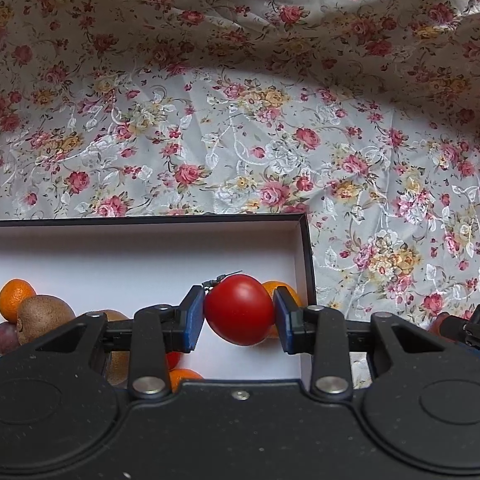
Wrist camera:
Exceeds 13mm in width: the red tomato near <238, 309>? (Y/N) Y
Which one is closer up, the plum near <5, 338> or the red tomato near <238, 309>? the red tomato
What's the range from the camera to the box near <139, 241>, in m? 0.250m
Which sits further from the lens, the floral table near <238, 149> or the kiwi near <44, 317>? the floral table
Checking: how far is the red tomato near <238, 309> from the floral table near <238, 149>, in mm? 194mm
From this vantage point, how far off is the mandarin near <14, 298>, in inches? 7.8in
